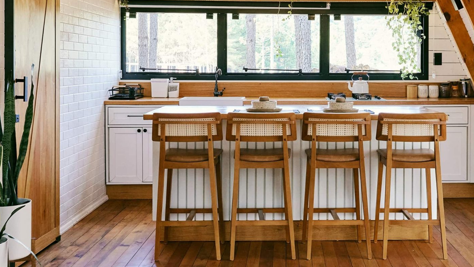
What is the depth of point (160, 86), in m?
6.129
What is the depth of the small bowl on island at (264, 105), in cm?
397.1
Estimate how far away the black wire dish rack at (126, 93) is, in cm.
589.1
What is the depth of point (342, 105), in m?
3.961
